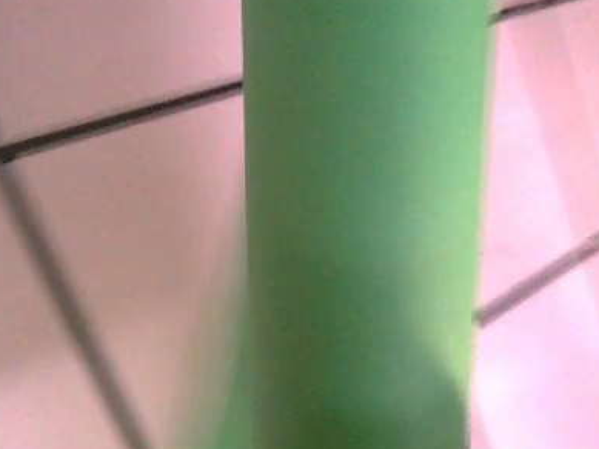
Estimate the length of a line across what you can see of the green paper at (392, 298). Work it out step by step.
Actual size ~ 2.3 cm
Edge pixels: (250, 298), (473, 298)
Size in pixels = 473 - 250 = 223 px
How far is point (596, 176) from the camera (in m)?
0.260
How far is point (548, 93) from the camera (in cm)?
24.6
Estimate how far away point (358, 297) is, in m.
0.057
